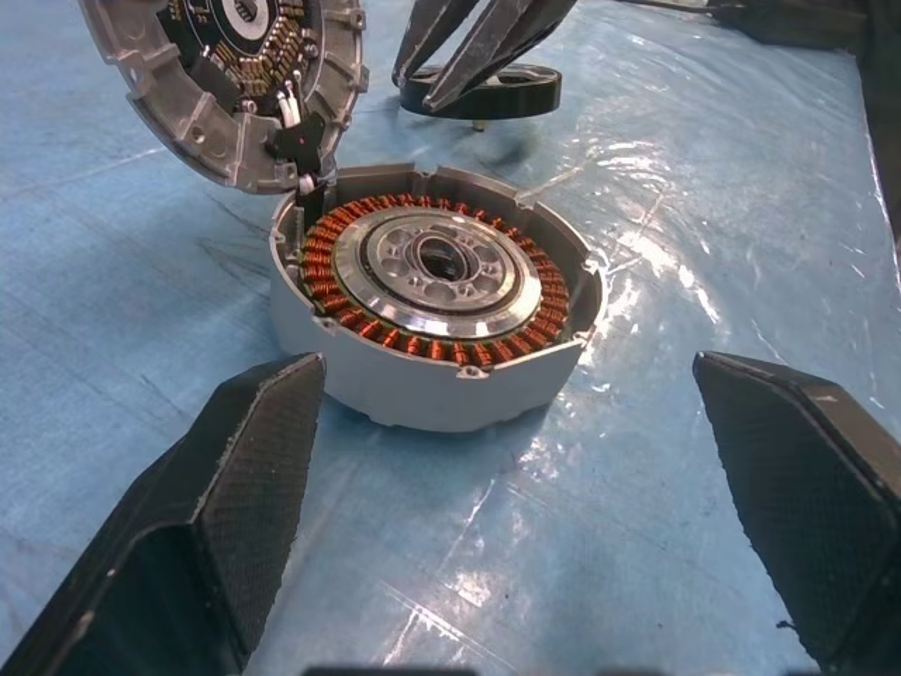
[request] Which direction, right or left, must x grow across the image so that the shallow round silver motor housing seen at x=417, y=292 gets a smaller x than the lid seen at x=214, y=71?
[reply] left
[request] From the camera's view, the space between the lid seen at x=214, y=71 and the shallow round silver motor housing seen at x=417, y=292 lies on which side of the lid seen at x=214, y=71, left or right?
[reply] right
